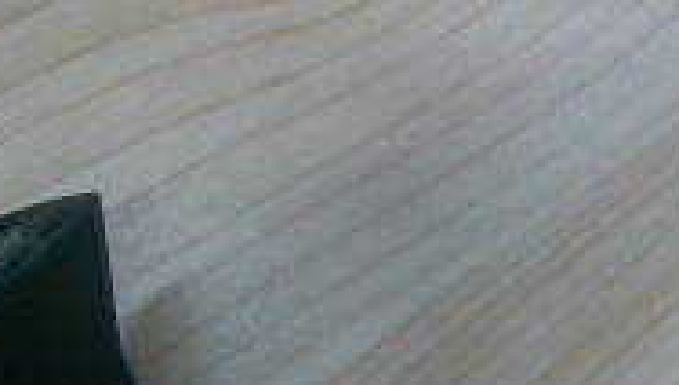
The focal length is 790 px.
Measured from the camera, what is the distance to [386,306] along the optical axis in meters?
0.100

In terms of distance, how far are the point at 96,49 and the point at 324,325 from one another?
0.055 metres

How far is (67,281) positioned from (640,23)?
0.087m

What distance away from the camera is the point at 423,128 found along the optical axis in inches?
4.34

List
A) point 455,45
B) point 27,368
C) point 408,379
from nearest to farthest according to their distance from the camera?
point 27,368 → point 408,379 → point 455,45

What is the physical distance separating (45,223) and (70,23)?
0.054 m

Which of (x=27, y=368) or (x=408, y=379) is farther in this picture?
(x=408, y=379)

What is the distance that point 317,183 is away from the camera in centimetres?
10.8

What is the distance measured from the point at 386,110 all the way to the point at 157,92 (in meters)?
0.033

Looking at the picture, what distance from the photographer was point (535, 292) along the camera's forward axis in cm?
9.9

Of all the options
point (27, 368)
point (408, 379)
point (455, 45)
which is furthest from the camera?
point (455, 45)

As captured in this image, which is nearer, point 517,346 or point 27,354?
point 27,354

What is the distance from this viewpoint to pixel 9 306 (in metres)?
0.071

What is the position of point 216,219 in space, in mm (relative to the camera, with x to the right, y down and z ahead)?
(-16, 4, 107)

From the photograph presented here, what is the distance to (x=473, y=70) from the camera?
114 millimetres

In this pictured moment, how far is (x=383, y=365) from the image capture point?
0.097 meters

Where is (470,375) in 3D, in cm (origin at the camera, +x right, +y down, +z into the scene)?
(1.6, 2.2, 9.5)

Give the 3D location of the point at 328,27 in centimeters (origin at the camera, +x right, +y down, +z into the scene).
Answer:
(-0.1, -2.5, 11.9)

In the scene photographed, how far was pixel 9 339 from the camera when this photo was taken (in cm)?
7.1

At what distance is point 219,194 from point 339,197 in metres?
0.016

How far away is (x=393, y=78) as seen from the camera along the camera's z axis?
0.114 meters

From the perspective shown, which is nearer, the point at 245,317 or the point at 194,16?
the point at 245,317

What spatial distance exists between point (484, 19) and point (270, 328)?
2.18 inches
